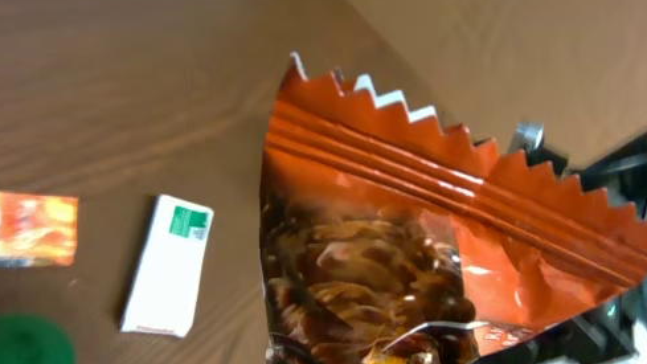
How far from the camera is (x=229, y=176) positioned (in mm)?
508

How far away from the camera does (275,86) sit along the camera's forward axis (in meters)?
0.654

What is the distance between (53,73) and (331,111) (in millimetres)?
471

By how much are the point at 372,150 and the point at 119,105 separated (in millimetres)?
463

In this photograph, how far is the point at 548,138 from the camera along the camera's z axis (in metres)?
0.898

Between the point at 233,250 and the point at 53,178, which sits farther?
the point at 233,250

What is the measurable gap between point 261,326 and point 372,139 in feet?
1.267

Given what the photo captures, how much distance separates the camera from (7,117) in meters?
0.404

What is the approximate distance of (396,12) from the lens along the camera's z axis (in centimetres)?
93.2

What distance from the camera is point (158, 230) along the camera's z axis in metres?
0.401

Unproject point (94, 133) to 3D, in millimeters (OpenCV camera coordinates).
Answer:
(-225, -48, 442)

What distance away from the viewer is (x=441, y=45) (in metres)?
0.917

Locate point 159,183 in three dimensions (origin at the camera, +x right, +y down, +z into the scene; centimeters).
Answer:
(-16.6, 0.2, 45.2)

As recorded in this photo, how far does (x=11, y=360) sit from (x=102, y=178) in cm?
20.8

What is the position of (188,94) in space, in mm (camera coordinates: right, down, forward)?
(-163, -106, 542)

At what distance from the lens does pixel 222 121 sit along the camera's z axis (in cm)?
55.2

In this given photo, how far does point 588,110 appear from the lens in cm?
84.4

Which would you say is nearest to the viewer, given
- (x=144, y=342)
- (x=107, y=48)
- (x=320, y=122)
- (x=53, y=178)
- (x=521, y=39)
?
(x=320, y=122)

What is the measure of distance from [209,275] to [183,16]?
1.259ft

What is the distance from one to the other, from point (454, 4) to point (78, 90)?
0.714 m

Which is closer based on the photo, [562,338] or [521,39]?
[562,338]

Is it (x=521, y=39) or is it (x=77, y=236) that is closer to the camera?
(x=77, y=236)

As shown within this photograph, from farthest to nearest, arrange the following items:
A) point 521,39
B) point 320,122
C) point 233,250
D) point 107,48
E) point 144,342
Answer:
point 521,39 > point 107,48 > point 233,250 > point 144,342 > point 320,122
